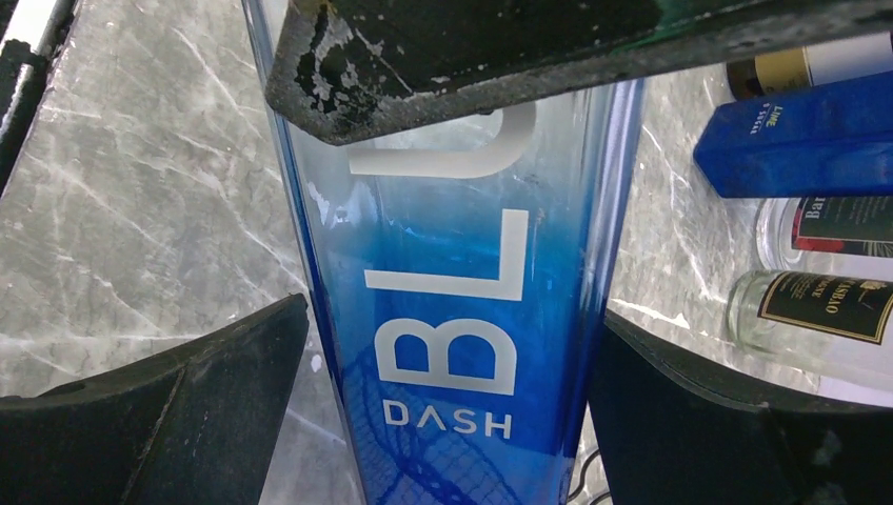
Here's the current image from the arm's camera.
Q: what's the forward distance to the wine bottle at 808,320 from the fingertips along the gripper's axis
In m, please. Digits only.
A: 0.104
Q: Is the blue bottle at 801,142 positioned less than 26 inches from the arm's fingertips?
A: Yes
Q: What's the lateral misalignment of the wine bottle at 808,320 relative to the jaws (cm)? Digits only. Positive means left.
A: -27.9
